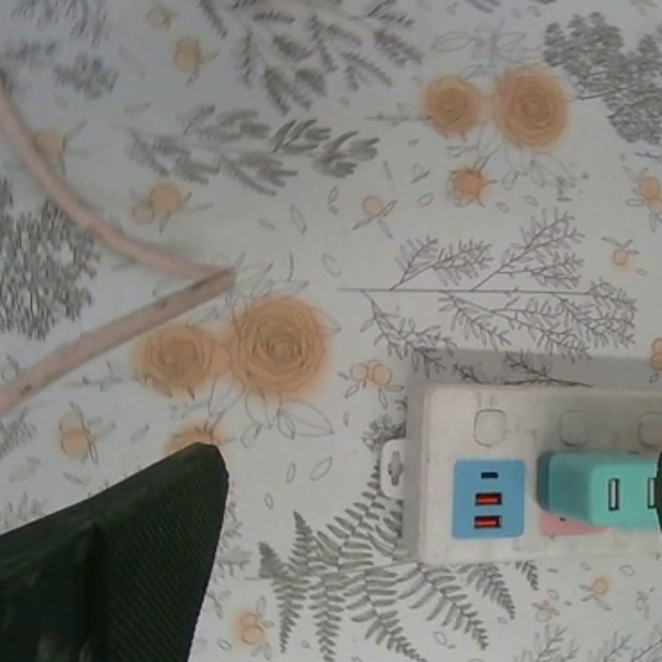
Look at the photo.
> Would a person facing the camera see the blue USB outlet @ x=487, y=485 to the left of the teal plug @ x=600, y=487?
no
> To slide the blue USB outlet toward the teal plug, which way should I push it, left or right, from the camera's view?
right
